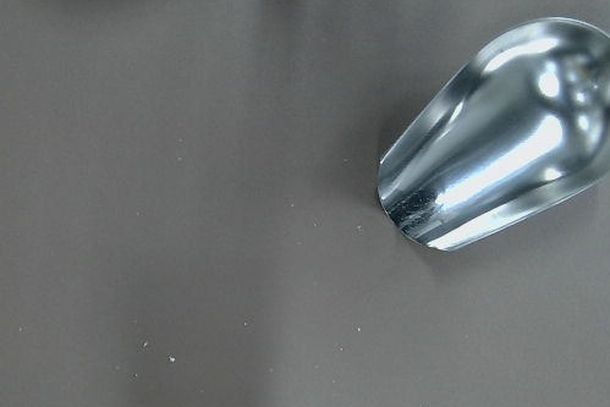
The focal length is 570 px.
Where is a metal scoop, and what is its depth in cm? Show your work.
Position in the image: (531, 124)
Edges: (492, 42), (569, 196)
Size in pixels = √((569 - 492)² + (196 - 42)²) = 172 px
Real size ≈ 9.7 cm
Distance = focal length × real size / size in pixels = 570 × 9.7 / 172 = 32.1 cm
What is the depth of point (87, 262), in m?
0.365
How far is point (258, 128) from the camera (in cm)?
35.9
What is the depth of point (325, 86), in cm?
35.7
